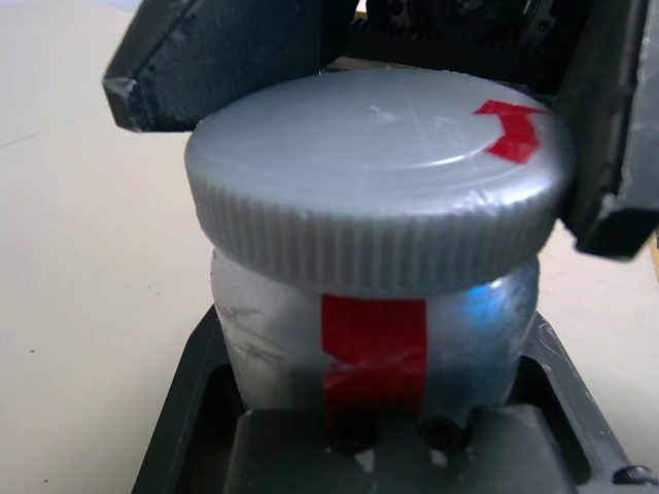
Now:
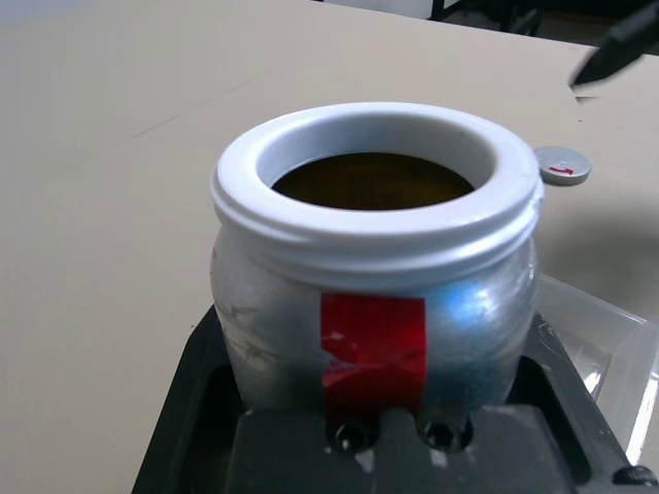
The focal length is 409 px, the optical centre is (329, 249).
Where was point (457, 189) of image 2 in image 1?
moved
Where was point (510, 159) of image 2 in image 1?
moved
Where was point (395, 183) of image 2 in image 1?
moved
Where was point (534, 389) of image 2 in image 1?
on the gripper
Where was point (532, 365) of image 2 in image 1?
on the gripper
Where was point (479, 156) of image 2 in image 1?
moved
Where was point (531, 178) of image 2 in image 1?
moved
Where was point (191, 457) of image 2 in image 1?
on the gripper
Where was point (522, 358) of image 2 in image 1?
on the gripper
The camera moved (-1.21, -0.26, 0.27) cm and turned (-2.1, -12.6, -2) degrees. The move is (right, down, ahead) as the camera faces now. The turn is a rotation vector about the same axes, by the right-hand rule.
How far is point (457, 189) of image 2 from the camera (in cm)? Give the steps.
Same point in image 1: it moved, so can't triangulate
Depth ≈ 8.5 cm
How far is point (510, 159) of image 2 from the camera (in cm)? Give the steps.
Same point in image 1: it moved, so can't triangulate
Depth ≈ 7.0 cm
